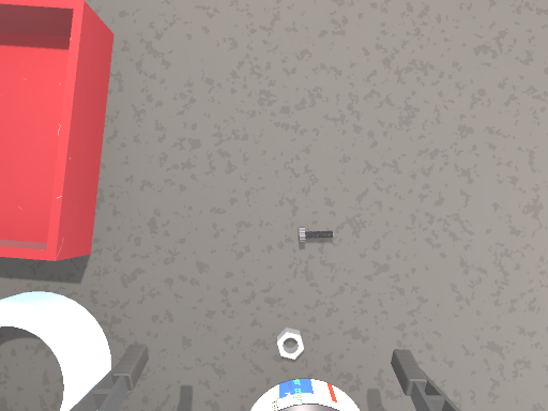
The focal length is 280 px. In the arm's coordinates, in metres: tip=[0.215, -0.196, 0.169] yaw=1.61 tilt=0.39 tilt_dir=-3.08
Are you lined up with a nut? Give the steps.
Nut: at (293, 350)
Spot straight below the gripper: (272, 299)
Offset right in the image ~ 0.016 m
Offset up in the image ~ -0.032 m
Image right, in the arm's axes = (cos(yaw), sin(yaw)) = (cos(1.61), sin(1.61)) = (-0.039, 0.999)
Image up, in the arm's axes = (-sin(yaw), cos(yaw)) = (-0.999, -0.039)
Move = offset right * image right + offset up * image up = 0.016 * (-0.039, 0.999) + (-0.032) * (-0.999, -0.039) = (0.031, 0.017) m
New position = tip + move = (0.215, -0.196) + (0.031, 0.017) = (0.246, -0.179) m
Length of the move = sqrt(0.031**2 + 0.017**2) = 0.035 m
Lined up (within 0.02 m)? 0.035 >= 0.02, so no
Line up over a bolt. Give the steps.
Bolt: at (311, 234)
Spot straight below the gripper: (272, 299)
Offset right in the image ~ 0.026 m
Offset up in the image ~ 0.046 m
Image right, in the arm's axes = (cos(yaw), sin(yaw)) = (cos(1.61), sin(1.61)) = (-0.039, 0.999)
Image up, in the arm's axes = (-sin(yaw), cos(yaw)) = (-0.999, -0.039)
Move = offset right * image right + offset up * image up = 0.026 * (-0.039, 0.999) + 0.046 * (-0.999, -0.039) = (-0.047, 0.024) m
New position = tip + move = (0.215, -0.196) + (-0.047, 0.024) = (0.168, -0.172) m
Length of the move = sqrt((-0.047)**2 + 0.024**2) = 0.053 m
Lined up before moving (within 0.02 m)? 0.053 >= 0.02, so no
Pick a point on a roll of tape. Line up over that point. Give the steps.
Roll of tape: at (64, 337)
Spot straight below the gripper: (272, 299)
Offset right in the image ~ -0.126 m
Offset up in the image ~ -0.019 m
Image right, in the arm's axes = (cos(yaw), sin(yaw)) = (cos(1.61), sin(1.61)) = (-0.039, 0.999)
Image up, in the arm's axes = (-sin(yaw), cos(yaw)) = (-0.999, -0.039)
Move = offset right * image right + offset up * image up = -0.126 * (-0.039, 0.999) + (-0.019) * (-0.999, -0.039) = (0.024, -0.125) m
New position = tip + move = (0.215, -0.196) + (0.024, -0.125) = (0.239, -0.321) m
Length of the move = sqrt(0.024**2 + (-0.125)**2) = 0.127 m
Lined up before moving (within 0.02 m)? 0.127 >= 0.02, so no
